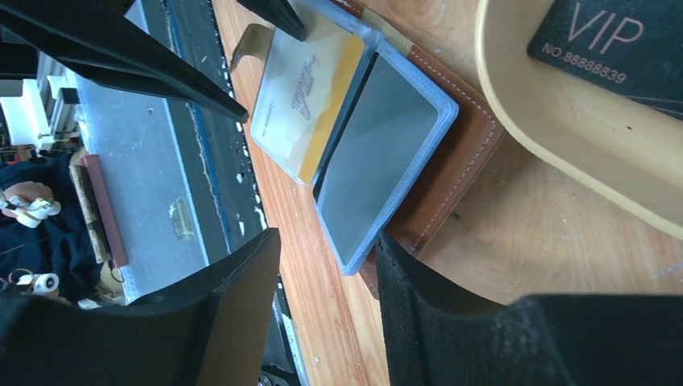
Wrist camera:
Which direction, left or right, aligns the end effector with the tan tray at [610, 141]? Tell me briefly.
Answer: The tan tray at [610, 141] is positioned to the gripper's right.
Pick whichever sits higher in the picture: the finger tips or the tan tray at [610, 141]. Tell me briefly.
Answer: The tan tray at [610, 141] is higher in the picture.
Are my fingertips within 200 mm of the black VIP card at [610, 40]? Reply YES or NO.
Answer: YES
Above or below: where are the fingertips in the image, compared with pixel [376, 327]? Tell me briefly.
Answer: The fingertips appear above pixel [376, 327] in the image.
